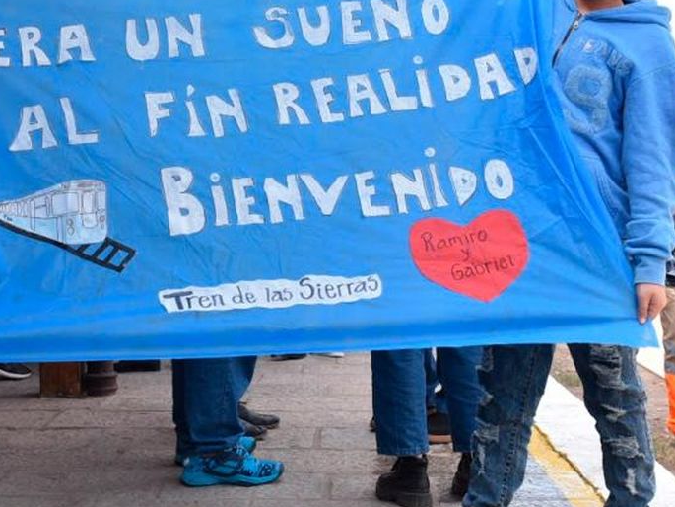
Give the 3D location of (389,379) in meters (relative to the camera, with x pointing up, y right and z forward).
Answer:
(-0.43, 0.18, 4.53)

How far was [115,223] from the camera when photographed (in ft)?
11.7

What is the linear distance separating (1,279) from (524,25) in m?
1.58

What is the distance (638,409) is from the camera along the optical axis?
3617 millimetres

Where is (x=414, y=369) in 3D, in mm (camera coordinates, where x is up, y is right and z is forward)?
(-398, 263, 4540)

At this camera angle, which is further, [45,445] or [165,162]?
[45,445]

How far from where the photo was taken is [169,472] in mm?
4952

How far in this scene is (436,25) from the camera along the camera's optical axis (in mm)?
3708

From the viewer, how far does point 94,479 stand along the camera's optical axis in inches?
191

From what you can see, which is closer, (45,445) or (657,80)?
(657,80)

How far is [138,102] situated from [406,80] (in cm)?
76

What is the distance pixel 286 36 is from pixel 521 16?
26.0 inches

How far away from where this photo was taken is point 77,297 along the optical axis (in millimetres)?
3466

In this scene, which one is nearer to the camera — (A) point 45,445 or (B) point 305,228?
(B) point 305,228

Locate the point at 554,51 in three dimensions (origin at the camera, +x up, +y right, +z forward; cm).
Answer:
(55, 59, 359)

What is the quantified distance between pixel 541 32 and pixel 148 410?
325 cm

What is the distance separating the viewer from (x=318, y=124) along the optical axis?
3.65 m

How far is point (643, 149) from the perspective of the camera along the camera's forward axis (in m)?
3.43

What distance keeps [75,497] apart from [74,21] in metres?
1.73

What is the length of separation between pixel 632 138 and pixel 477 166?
1.35ft

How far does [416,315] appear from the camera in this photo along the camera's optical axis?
11.3 ft
